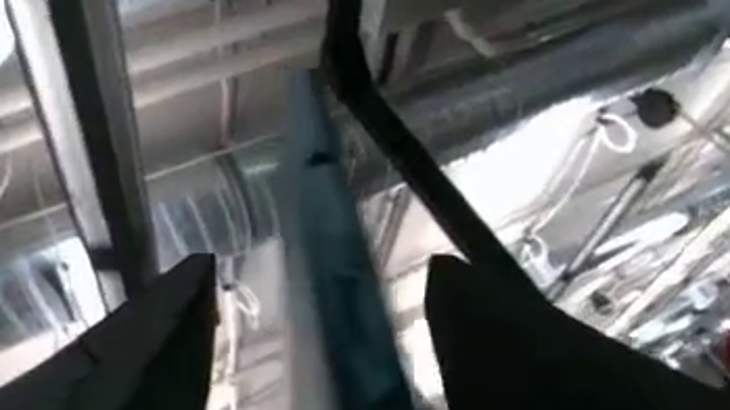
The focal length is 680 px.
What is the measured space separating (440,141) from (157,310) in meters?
3.119

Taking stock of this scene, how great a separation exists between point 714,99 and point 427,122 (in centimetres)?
214.1

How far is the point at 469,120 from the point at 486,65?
10.62 inches

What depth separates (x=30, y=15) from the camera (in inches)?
42.37

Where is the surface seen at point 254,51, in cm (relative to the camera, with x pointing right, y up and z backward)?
(-41.1, 56.8, -245.2)

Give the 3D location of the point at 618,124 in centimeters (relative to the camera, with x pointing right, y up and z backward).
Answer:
(140.3, 45.9, -401.5)

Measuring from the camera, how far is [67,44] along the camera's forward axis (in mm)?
1137

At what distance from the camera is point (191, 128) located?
2640mm

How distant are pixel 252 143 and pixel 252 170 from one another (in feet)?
0.500

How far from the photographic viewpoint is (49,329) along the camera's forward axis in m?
2.416

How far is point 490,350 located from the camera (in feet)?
0.299

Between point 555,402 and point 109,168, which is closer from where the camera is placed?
point 555,402

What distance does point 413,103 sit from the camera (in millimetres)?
3092

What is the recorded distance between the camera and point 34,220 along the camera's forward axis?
2310mm

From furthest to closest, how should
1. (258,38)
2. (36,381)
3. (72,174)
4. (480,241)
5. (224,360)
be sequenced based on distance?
(224,360) → (258,38) → (72,174) → (480,241) → (36,381)

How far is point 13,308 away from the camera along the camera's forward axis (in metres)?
2.281

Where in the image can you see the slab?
(331, 287)

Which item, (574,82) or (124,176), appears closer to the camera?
(124,176)
